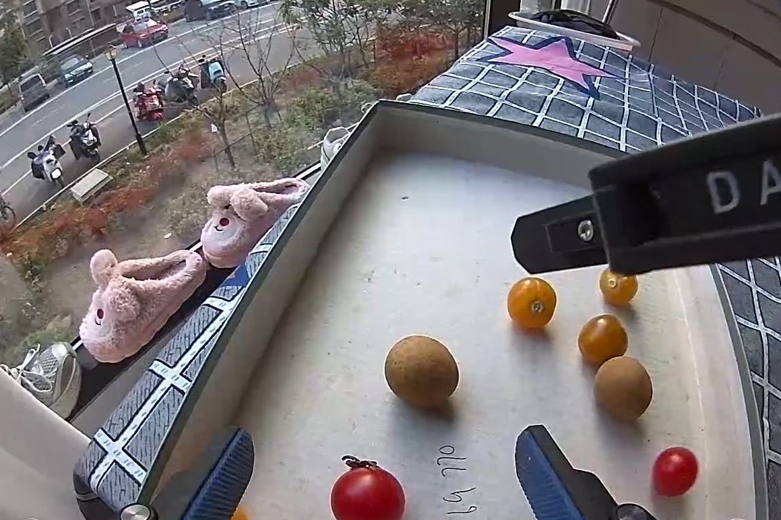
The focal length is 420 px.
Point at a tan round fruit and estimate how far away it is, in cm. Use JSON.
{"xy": [422, 371], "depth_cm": 14.0}
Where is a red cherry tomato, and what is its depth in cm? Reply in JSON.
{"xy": [366, 496], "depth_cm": 11.6}
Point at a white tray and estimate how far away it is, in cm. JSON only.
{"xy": [396, 246], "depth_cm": 20.9}
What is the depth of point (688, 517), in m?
0.121
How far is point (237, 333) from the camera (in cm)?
14.5
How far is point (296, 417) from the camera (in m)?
0.153
